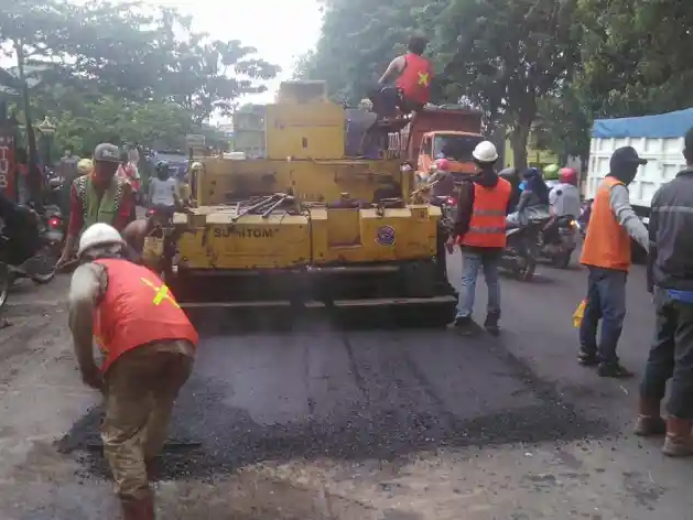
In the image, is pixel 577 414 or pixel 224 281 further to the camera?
pixel 224 281

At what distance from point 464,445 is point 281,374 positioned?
1893mm

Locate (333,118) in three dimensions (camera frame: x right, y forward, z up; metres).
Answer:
(-0.14, 8.96, 1.54)

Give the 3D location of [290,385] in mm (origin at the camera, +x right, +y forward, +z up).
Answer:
(-403, 5902, -896)

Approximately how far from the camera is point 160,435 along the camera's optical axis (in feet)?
12.3

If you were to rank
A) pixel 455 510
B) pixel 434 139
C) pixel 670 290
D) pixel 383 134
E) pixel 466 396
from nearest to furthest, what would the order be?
pixel 455 510, pixel 670 290, pixel 466 396, pixel 383 134, pixel 434 139

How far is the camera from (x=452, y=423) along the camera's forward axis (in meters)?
5.07

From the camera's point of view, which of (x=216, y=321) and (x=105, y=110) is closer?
(x=216, y=321)

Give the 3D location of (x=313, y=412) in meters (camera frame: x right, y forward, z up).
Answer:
(-0.21, 5.28, -0.98)

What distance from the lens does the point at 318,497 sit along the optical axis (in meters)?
4.06

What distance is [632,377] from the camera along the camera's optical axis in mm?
6119

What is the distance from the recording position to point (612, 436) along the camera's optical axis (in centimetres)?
488

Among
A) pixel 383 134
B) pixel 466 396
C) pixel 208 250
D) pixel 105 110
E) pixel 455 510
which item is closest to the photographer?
pixel 455 510

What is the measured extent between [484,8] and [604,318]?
55.2ft

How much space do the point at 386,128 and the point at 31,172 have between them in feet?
20.3

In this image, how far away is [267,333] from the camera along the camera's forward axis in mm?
7500

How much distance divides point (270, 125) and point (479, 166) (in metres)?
2.52

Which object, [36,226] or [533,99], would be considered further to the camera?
[533,99]

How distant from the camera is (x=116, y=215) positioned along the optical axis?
6.19 metres

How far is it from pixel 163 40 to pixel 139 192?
1419 centimetres

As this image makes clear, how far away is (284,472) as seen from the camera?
4.37 meters

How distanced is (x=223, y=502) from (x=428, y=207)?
4.15 meters

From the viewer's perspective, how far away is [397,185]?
8.72 meters
